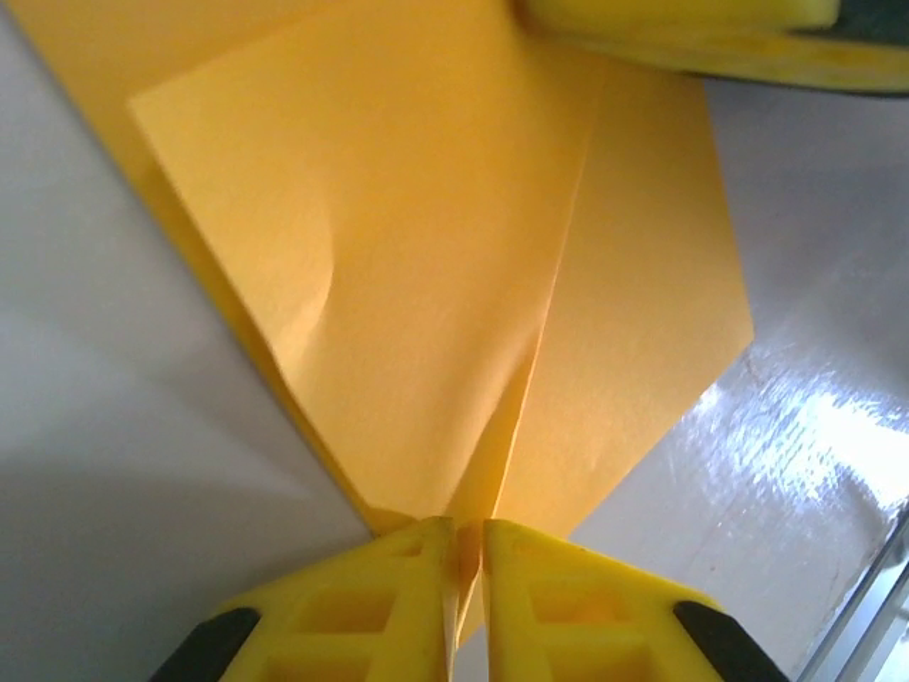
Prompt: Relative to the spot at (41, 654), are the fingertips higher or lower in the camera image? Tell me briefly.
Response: The fingertips are higher in the camera image.

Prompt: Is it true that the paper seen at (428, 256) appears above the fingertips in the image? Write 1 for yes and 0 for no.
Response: 1.

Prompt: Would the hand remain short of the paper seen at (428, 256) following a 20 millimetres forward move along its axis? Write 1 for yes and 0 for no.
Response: 0

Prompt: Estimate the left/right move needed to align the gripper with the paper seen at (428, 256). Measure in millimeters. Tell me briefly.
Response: Best guess: 6 millimetres left.

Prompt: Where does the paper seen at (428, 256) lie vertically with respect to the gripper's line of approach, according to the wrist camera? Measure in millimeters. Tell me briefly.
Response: Looks like 48 millimetres up.

